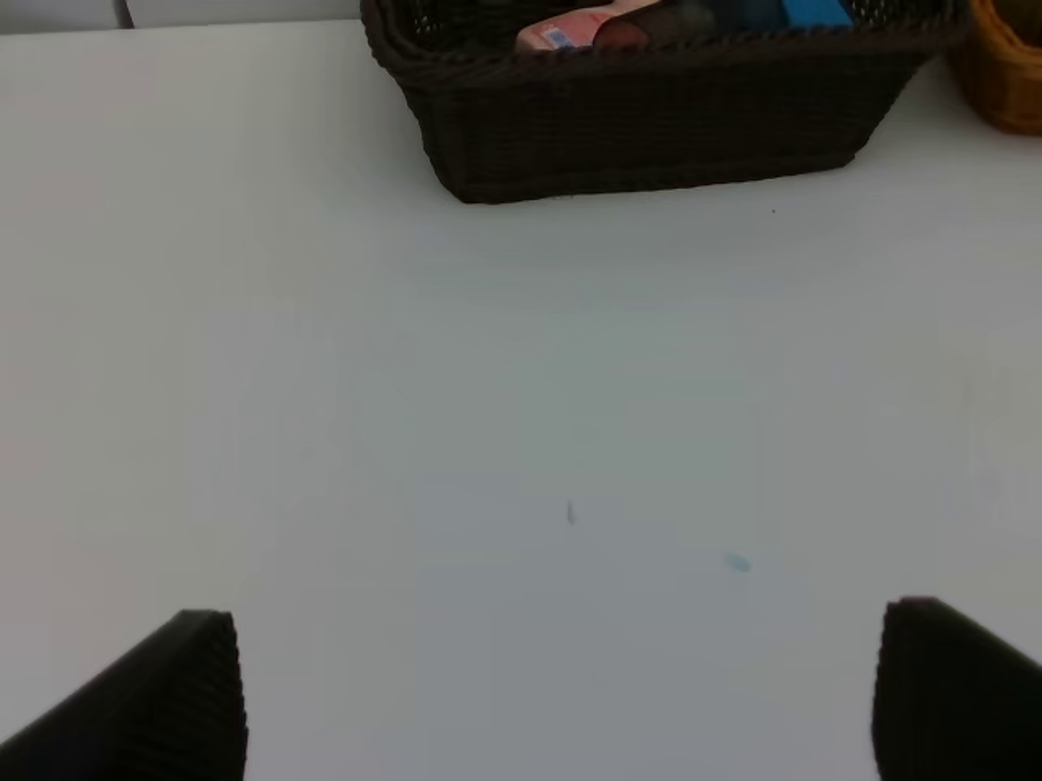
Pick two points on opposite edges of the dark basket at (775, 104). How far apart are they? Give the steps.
True span ~ 24.6 cm
Edge pixels: (407, 101), (893, 101)
Span in the image = 893 - 407 = 486 px
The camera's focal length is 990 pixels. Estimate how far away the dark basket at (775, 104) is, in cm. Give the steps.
Distance = focal length * true span / span in the image = 990 * 24.6 / 486 = 50.1 cm
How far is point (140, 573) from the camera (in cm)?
40.0
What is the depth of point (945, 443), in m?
0.44
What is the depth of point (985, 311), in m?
0.49
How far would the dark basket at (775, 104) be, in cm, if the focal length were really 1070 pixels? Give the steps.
Distance = focal length * true span / span in the image = 1070 * 24.6 / 486 = 54.2 cm
